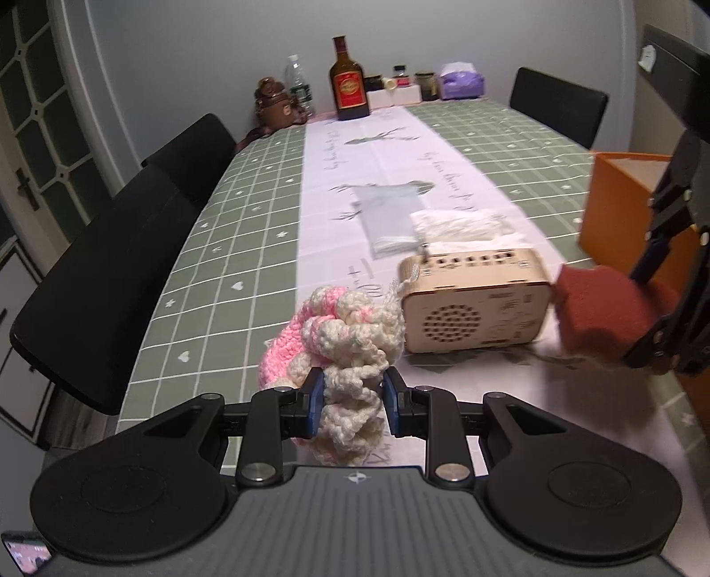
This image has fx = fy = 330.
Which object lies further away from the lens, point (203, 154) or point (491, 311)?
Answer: point (203, 154)
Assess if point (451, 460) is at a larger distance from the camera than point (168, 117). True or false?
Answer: false
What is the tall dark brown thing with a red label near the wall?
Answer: It is a bottle.
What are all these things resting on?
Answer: A table with a green checked cloth and white runner
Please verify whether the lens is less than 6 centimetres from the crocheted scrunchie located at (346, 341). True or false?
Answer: false
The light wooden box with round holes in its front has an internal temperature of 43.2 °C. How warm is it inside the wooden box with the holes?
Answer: The inside of the wooden box is at 43.2 °C.
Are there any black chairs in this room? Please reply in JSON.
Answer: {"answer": "yes"}
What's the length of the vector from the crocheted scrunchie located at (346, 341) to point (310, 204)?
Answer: about 38.8 centimetres
